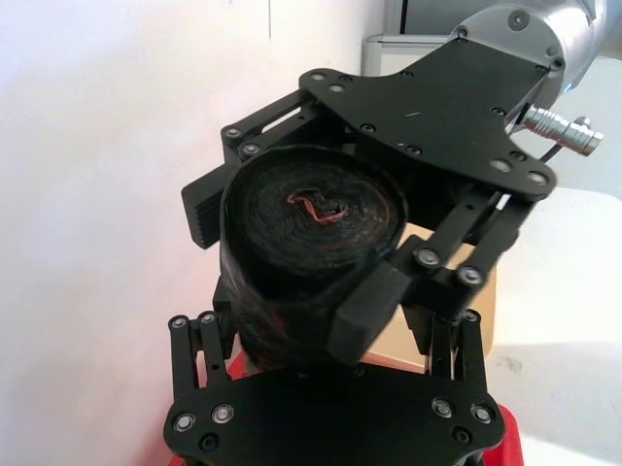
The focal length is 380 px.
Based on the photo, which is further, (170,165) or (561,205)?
(561,205)

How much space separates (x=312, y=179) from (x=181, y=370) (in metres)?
0.09

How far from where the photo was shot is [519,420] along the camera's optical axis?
1.249ft

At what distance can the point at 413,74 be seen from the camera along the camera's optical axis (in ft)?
0.45

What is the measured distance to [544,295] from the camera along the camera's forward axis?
0.53m

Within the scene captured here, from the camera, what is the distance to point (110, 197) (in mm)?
247

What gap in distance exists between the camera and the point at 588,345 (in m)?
0.46

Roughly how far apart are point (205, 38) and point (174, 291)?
0.724 feet

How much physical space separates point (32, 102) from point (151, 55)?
101 millimetres

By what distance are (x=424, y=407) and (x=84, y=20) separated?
0.25m

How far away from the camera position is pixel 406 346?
44.3 centimetres

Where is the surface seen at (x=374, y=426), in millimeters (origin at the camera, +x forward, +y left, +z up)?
(103, -18, -52)

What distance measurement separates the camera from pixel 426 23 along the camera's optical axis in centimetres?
128.9

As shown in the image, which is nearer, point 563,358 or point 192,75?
point 192,75

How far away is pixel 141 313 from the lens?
291mm

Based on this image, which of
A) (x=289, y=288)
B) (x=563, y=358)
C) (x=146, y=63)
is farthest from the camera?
(x=563, y=358)

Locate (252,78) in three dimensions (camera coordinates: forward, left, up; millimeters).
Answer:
(420, 64, 172)

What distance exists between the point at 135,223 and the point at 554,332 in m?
0.49

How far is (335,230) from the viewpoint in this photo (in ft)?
0.29

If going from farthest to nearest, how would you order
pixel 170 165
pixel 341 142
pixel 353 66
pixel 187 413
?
pixel 353 66 → pixel 170 165 → pixel 341 142 → pixel 187 413

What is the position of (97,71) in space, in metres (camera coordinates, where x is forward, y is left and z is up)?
(0.225, 0.126, 0.097)

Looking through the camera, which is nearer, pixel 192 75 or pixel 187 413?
pixel 187 413
